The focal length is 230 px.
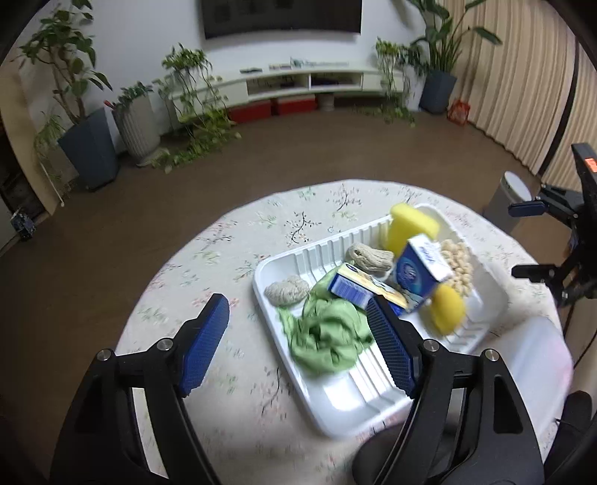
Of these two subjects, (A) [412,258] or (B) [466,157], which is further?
(B) [466,157]

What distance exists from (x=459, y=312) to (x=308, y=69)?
1.78 m

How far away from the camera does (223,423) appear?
0.16 meters

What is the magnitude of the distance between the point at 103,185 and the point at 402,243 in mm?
1897

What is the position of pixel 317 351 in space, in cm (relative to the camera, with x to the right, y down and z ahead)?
(1.6, 8.8, 16.3)

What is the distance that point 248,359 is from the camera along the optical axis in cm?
20.5

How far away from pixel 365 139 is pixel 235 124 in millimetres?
974

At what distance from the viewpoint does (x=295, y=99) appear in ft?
5.31

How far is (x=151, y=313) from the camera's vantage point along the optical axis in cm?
23.0

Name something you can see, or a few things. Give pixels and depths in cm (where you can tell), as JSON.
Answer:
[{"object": "yellow sponge block", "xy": [407, 228], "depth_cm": 23.8}, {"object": "floral tablecloth", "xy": [209, 269], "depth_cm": 27.2}, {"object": "yellow egg-shaped sponge", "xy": [446, 308], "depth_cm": 19.5}, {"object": "translucent plastic container", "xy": [530, 358]}, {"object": "white ribbed tray", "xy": [347, 396], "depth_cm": 17.7}, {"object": "green cloth", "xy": [328, 340], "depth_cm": 16.3}]

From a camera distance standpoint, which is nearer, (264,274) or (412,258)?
(412,258)

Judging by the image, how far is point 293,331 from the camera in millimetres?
197

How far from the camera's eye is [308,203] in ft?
1.13

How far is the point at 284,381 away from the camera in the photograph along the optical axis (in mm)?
191

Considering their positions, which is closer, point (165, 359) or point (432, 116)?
point (165, 359)

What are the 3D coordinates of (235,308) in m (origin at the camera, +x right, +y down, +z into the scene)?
(-0.067, 0.077, 0.240)

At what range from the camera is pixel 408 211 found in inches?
9.49

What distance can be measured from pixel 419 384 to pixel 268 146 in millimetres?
1472
